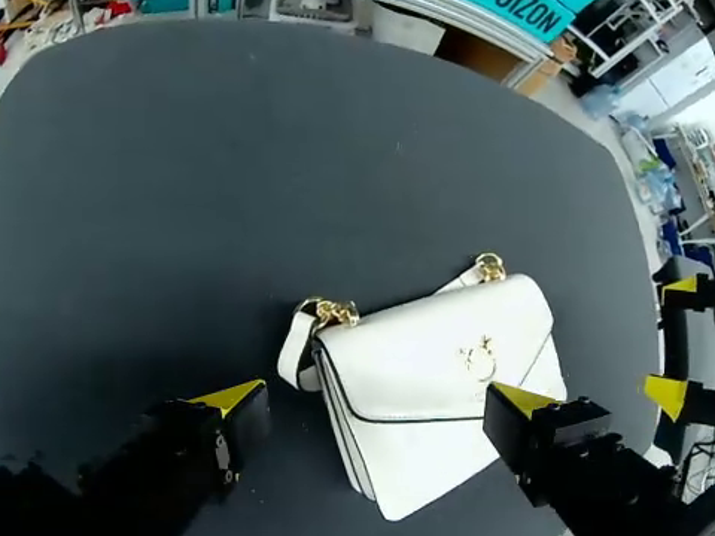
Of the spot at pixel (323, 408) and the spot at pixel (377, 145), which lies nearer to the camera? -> spot at pixel (323, 408)
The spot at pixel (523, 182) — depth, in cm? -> 36.6
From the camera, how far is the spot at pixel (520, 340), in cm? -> 22.6
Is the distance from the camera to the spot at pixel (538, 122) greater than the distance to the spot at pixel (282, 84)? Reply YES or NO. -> YES
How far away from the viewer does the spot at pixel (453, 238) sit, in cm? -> 29.9
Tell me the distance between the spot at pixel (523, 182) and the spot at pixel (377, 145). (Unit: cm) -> 20.9
